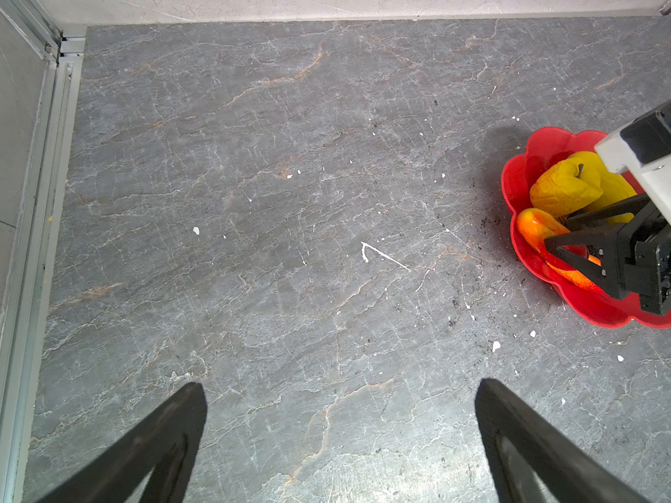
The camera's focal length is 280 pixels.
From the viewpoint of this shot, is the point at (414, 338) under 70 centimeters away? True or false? True.
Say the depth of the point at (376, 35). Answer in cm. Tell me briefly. The estimated depth of the point at (376, 35) from the camera is 46.6 centimeters.
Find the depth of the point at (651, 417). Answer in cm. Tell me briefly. The estimated depth of the point at (651, 417) from the camera is 32.3 centimeters.
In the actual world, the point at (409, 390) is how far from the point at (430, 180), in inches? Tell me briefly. The distance of the point at (409, 390) from the point at (430, 180) is about 10.0 inches.
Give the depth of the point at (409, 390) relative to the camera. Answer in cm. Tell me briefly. The range from the camera to the point at (409, 390) is 31.2 centimeters.
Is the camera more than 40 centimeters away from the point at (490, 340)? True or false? False.
